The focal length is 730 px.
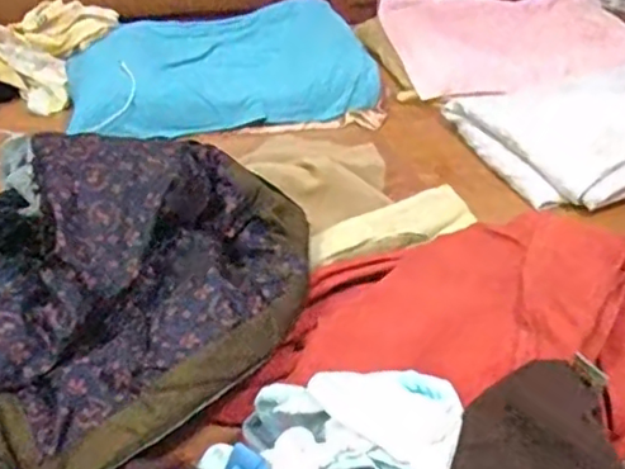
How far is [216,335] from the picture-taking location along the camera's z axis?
82.8 centimetres

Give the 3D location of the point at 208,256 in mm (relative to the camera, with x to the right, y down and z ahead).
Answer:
(-138, 29, 961)

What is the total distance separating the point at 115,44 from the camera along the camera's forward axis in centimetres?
155.0

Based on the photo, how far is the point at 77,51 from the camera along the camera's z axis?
154.8cm

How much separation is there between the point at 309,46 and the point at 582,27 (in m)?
0.678

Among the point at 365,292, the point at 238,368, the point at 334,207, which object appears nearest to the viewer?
the point at 238,368

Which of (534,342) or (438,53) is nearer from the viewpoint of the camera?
(534,342)

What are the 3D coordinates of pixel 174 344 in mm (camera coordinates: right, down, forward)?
(-158, 125, 830)

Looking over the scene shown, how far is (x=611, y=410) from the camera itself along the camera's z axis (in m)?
0.851

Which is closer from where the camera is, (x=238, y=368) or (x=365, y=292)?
(x=238, y=368)

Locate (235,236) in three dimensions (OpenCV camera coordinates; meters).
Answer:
(-0.107, 0.003, 1.008)

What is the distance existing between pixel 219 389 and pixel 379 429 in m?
0.180

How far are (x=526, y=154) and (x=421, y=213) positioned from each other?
354mm

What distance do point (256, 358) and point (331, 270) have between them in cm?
20.8

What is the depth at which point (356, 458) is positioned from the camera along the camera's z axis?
0.739 m

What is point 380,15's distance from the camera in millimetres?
1843

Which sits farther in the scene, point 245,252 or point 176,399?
point 245,252

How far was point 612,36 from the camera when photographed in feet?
5.775

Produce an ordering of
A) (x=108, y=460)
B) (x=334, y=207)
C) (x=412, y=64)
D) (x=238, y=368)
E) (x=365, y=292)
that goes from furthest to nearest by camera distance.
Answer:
1. (x=412, y=64)
2. (x=334, y=207)
3. (x=365, y=292)
4. (x=238, y=368)
5. (x=108, y=460)

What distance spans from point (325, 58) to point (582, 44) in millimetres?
613

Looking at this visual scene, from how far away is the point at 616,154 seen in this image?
1347 mm

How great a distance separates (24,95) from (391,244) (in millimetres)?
867

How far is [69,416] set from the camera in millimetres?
771
